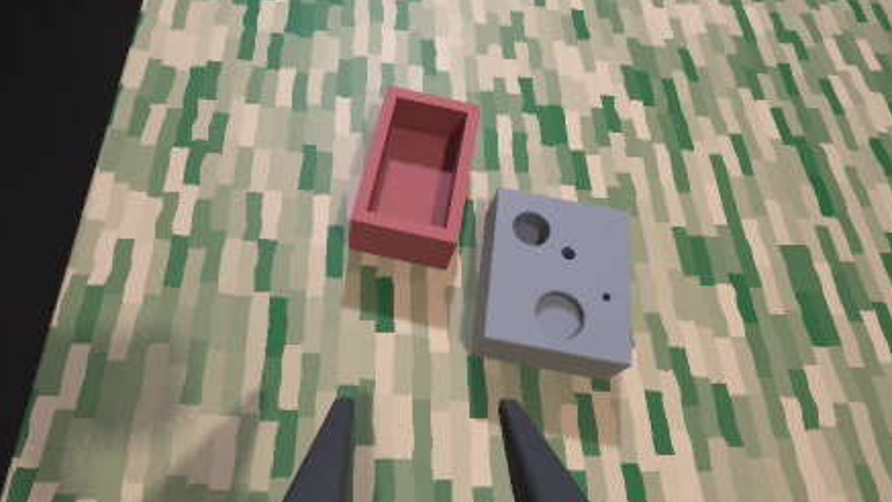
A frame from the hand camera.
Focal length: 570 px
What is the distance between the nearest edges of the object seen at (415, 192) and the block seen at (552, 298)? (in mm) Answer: 17
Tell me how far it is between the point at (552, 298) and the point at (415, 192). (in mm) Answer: 95
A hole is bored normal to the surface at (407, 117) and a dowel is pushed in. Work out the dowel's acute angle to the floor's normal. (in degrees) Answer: 90
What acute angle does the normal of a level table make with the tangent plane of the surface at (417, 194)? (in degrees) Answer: 90
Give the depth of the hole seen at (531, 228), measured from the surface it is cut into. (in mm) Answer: 13
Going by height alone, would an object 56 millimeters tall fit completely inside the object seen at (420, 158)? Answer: nope
